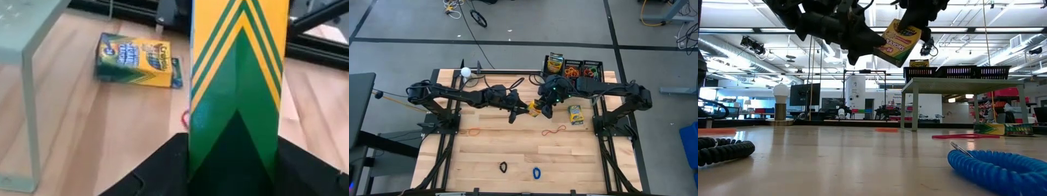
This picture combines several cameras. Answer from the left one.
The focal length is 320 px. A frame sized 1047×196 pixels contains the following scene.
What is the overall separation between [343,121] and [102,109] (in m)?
0.348

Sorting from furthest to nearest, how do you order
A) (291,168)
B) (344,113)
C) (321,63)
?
(321,63) → (344,113) → (291,168)

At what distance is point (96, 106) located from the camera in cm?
38.4

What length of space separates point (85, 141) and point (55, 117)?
0.150ft

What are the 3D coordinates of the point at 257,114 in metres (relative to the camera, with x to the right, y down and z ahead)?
(0.023, 0.005, 0.087)

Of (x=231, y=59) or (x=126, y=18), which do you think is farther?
(x=126, y=18)

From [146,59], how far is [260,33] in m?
0.357

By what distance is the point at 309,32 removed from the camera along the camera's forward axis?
0.650 meters

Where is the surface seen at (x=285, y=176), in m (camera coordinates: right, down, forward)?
(0.029, 0.020, 0.081)

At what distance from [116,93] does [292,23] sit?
32.4 cm

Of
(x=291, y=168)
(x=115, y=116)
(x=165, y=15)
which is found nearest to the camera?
(x=291, y=168)

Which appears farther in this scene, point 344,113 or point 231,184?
point 344,113

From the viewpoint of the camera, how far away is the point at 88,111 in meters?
0.374

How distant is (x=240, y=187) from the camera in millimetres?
91

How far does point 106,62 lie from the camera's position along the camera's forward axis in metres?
0.410

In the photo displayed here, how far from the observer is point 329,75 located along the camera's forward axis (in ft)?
1.809

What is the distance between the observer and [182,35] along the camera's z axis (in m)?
0.540

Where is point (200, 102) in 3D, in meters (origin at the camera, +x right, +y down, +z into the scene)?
(0.007, 0.001, 0.088)

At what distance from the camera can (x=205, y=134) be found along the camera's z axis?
0.090 meters

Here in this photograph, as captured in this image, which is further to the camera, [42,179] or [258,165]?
[42,179]

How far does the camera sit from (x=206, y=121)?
0.292 ft

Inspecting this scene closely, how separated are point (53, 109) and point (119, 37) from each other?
0.474ft

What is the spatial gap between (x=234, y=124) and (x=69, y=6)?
50.3 centimetres
